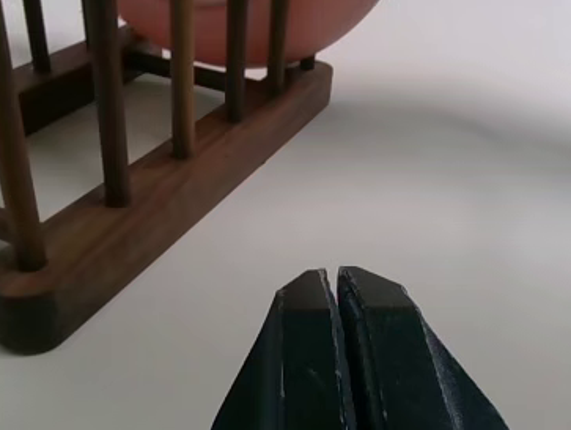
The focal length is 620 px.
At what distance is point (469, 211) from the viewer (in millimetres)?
237

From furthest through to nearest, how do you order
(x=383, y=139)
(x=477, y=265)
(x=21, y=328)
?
1. (x=383, y=139)
2. (x=477, y=265)
3. (x=21, y=328)

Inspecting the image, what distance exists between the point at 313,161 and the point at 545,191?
0.311 feet

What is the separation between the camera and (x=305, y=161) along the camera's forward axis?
262 mm

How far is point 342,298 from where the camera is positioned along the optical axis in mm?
88

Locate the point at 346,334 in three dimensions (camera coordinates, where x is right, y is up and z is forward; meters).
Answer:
(0.008, -0.015, 0.079)

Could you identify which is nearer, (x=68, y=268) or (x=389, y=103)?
(x=68, y=268)

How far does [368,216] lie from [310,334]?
158mm

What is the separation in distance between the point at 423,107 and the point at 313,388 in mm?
267

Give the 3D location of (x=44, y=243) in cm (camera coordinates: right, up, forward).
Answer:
(-6.8, -0.8, 17.4)

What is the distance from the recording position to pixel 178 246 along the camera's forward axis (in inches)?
8.17

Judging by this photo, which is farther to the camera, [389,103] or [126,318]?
[389,103]

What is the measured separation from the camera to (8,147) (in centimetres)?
14.9

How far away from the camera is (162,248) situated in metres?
0.202

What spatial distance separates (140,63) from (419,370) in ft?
0.932

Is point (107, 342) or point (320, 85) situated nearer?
point (107, 342)

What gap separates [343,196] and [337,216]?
15 mm

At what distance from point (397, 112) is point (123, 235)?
0.172 m

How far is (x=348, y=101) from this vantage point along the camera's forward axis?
0.315 meters

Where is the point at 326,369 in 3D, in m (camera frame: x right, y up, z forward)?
(0.005, -0.017, 0.070)

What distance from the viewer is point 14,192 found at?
0.154 m

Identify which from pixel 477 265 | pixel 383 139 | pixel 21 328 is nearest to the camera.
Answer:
pixel 21 328

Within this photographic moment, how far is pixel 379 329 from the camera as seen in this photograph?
75 mm
